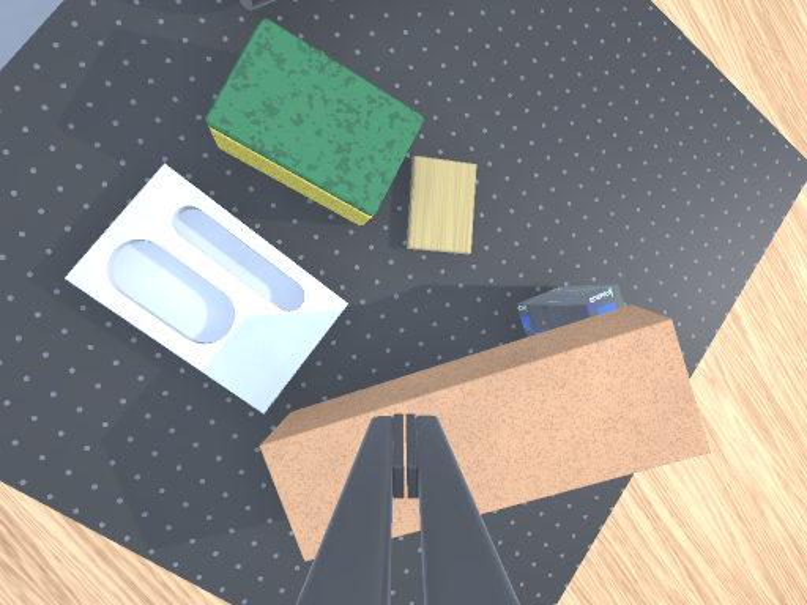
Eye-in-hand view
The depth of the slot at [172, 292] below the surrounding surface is 0.8 centimeters.
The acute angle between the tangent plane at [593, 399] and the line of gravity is 70 degrees.
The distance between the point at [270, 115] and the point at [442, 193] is 10.3 centimeters.
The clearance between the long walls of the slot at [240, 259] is 1.6 centimeters.
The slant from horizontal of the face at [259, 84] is 0 degrees.
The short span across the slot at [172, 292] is 3.0 centimeters.
